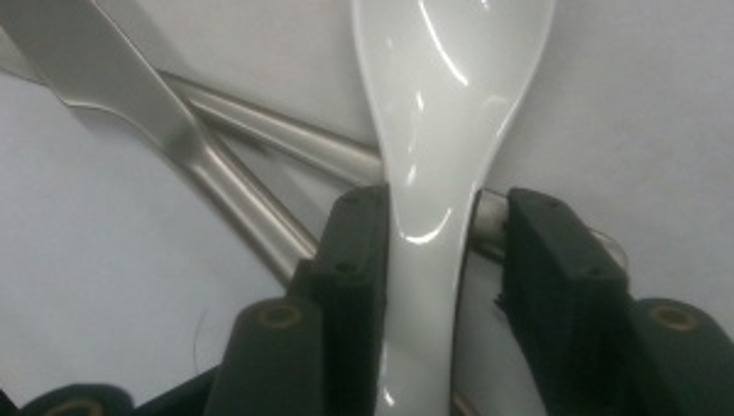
Query: Find the distance between the point at x=390, y=42 and the camera. In m, please.
Result: It's 0.101 m away.
Query: Please estimate how far the point at x=622, y=263 lies from the point at x=336, y=324. In m, please.
Result: I'd say 0.069 m.
Query: Is the point at x=483, y=270 more remote from the camera than the point at x=187, y=331?
Result: Nope
Query: closer to camera: the point at x=336, y=324 or the point at x=622, y=263?
Result: The point at x=336, y=324 is in front.
